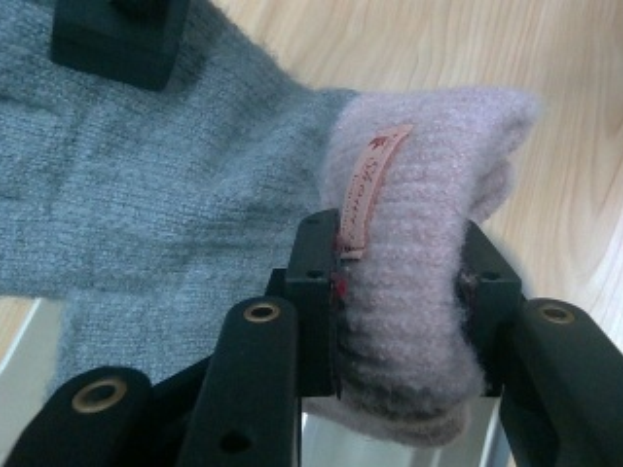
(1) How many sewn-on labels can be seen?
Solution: one
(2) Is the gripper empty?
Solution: No, it is holding a piece of fabric.
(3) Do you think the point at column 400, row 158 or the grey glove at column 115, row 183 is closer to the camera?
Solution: point at column 400, row 158
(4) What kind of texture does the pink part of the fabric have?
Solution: fuzzy, ribbed knit
